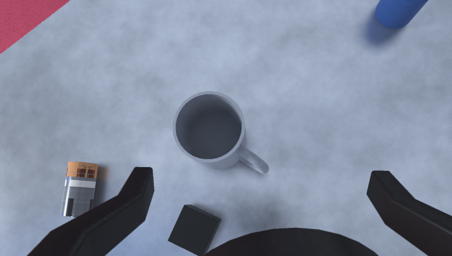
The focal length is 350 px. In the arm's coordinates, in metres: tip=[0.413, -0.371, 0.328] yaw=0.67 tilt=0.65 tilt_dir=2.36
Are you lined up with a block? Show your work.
Block: pixel (194, 230)
Going straight down, the gripper lands at: (257, 193)
Offset right in the image: about -0.065 m
Offset up in the image: about -0.040 m
Image right, in the arm's axes = (cos(yaw), sin(yaw)) = (cos(0.67), sin(0.67)) = (0.784, 0.621)
Image up, in the arm's axes = (-sin(yaw), cos(yaw)) = (-0.621, 0.784)
Move = offset right * image right + offset up * image up = -0.065 * (0.784, 0.621) + (-0.040) * (-0.621, 0.784) = (-0.026, -0.072) m
Goal = tip + move = (0.413, -0.371) + (-0.026, -0.072) = (0.387, -0.443) m
Distance to move = sqrt((-0.026)^2 + (-0.072)^2) = 0.077 m
Lined up (within 0.02 m)? 0.077 >= 0.02, so no
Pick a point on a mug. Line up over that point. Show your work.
Mug: pixel (214, 132)
Going straight down, the gripper lands at: (257, 193)
Offset right in the image: about -0.051 m
Offset up in the image: about 0.071 m
Image right, in the arm's axes = (cos(yaw), sin(yaw)) = (cos(0.67), sin(0.67)) = (0.784, 0.621)
Image up, in the arm's axes = (-sin(yaw), cos(yaw)) = (-0.621, 0.784)
Move = offset right * image right + offset up * image up = -0.051 * (0.784, 0.621) + 0.071 * (-0.621, 0.784) = (-0.084, 0.024) m
Goal = tip + move = (0.413, -0.371) + (-0.084, 0.024) = (0.329, -0.347) m
Distance to move = sqrt((-0.084)^2 + 0.024^2) = 0.087 m
Lined up before moving (within 0.02 m)? 0.087 >= 0.02, so no
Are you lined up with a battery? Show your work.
Battery: pixel (79, 189)
Going straight down, the gripper lands at: (257, 193)
Offset right in the image: about -0.199 m
Offset up in the image: about 0.001 m
Image right, in the arm's axes = (cos(yaw), sin(yaw)) = (cos(0.67), sin(0.67)) = (0.784, 0.621)
Image up, in the arm's axes = (-sin(yaw), cos(yaw)) = (-0.621, 0.784)
Move = offset right * image right + offset up * image up = -0.199 * (0.784, 0.621) + 0.001 * (-0.621, 0.784) = (-0.157, -0.123) m
Goal = tip + move = (0.413, -0.371) + (-0.157, -0.123) = (0.256, -0.494) m
Distance to move = sqrt((-0.157)^2 + (-0.123)^2) = 0.199 m
Lined up (within 0.02 m)? 0.199 >= 0.02, so no
